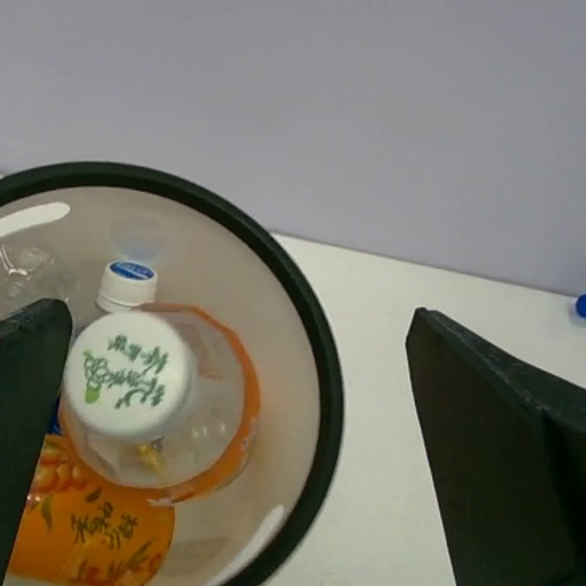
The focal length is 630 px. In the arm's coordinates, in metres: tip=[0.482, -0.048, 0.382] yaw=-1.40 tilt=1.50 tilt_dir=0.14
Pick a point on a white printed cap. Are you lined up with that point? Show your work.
White printed cap: pixel (128, 375)
Where the gripper would land if it went straight down: (124, 452)
Error right in the picture ≈ -0.005 m
Error up in the picture ≈ 0.023 m
Picture right, in the arm's axes = (cos(yaw), sin(yaw)) = (cos(-1.40), sin(-1.40)) = (0.170, -0.985)
Picture up, in the arm's axes = (-sin(yaw), cos(yaw)) = (0.985, 0.170)
Move = error right × picture right + error up × picture up = -0.005 × (0.170, -0.985) + 0.023 × (0.985, 0.170) = (0.022, 0.009) m
Goal = tip + move = (0.482, -0.048) + (0.022, 0.009) = (0.504, -0.039) m
Distance to move = √(0.022² + 0.009²) = 0.024 m
Lined up (within 0.02 m)? 0.024 ≥ 0.02, so no
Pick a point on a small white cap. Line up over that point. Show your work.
Small white cap: pixel (127, 287)
Where the gripper would land if it went straight down: (124, 452)
Error right in the picture ≈ 0.001 m
Error up in the picture ≈ 0.105 m
Picture right, in the arm's axes = (cos(yaw), sin(yaw)) = (cos(-1.40), sin(-1.40)) = (0.170, -0.985)
Picture up, in the arm's axes = (-sin(yaw), cos(yaw)) = (0.985, 0.170)
Move = error right × picture right + error up × picture up = 0.001 × (0.170, -0.985) + 0.105 × (0.985, 0.170) = (0.104, 0.017) m
Goal = tip + move = (0.482, -0.048) + (0.104, 0.017) = (0.586, -0.031) m
Distance to move = √(0.104² + 0.017²) = 0.105 m
Lined up before the move (within 0.02 m)? 0.105 ≥ 0.02, so no
